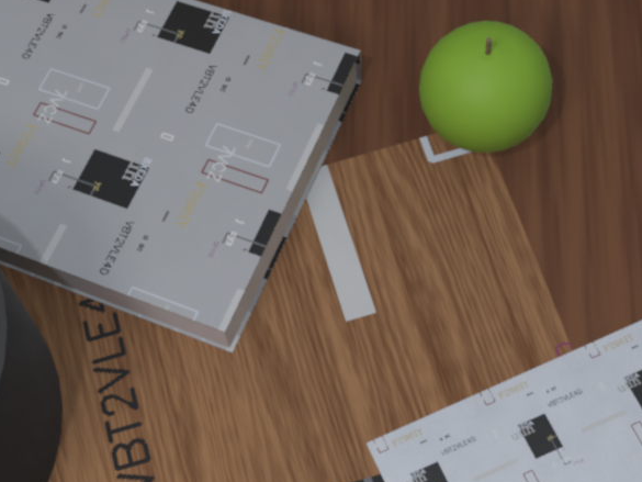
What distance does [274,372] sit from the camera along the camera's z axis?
0.57 m

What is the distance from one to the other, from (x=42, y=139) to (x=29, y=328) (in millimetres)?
113

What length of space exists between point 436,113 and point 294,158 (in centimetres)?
6.8

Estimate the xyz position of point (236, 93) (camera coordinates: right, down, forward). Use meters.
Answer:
(-0.041, -0.071, 0.611)

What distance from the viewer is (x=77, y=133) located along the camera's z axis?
60.8 centimetres

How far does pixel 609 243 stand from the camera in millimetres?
591

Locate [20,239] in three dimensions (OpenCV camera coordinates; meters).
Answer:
(-0.139, -0.001, 0.584)

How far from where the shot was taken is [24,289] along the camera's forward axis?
602mm

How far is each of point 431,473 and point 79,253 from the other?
0.19 meters

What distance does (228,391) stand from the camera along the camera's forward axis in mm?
572

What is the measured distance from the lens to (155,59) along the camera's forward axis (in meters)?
0.62

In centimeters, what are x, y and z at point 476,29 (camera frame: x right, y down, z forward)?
(7.1, -9.6, 58.5)

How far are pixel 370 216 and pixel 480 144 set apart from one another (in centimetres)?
6.2

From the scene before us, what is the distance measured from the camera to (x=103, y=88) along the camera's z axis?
0.62 m

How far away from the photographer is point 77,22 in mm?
637

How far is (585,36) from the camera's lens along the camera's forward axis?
642mm
